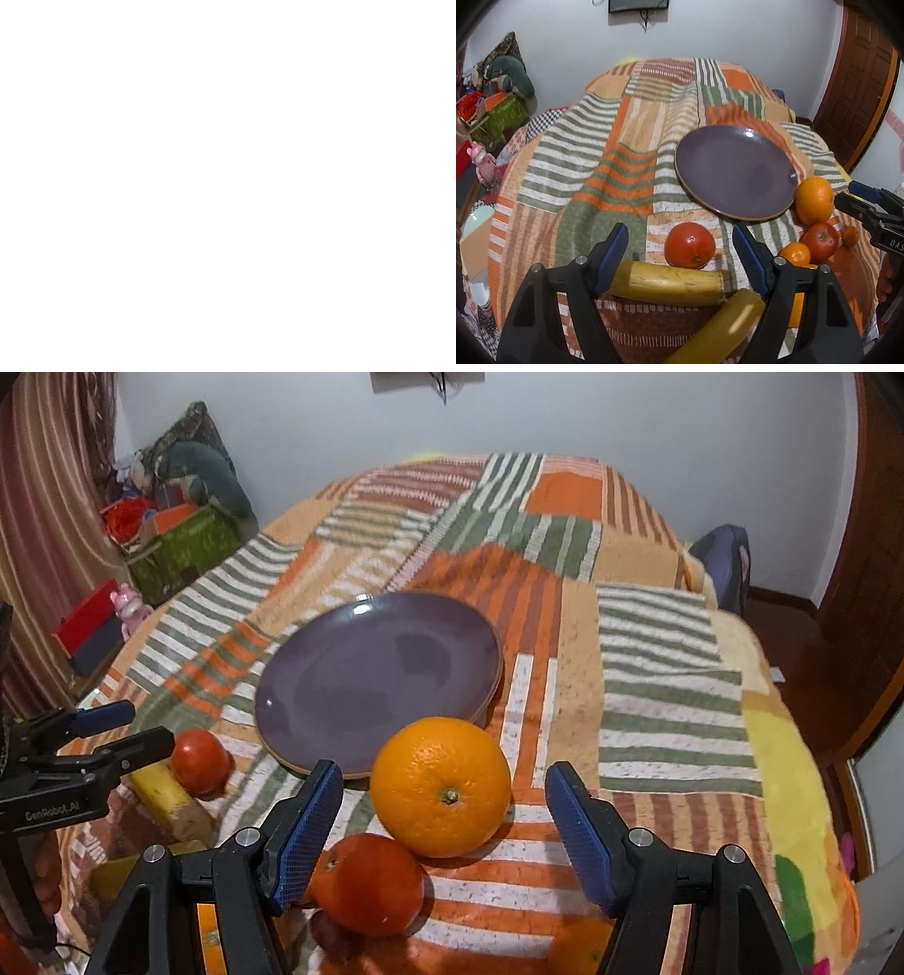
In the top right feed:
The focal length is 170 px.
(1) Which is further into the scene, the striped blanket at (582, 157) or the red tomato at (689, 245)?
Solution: the striped blanket
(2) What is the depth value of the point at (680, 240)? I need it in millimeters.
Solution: 139 mm
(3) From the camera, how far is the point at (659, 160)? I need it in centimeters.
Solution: 24.2 cm
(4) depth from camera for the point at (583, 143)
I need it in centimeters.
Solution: 26.3 cm
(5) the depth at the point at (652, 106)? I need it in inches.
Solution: 14.5 in
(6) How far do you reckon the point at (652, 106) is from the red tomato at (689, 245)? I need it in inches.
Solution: 13.0 in
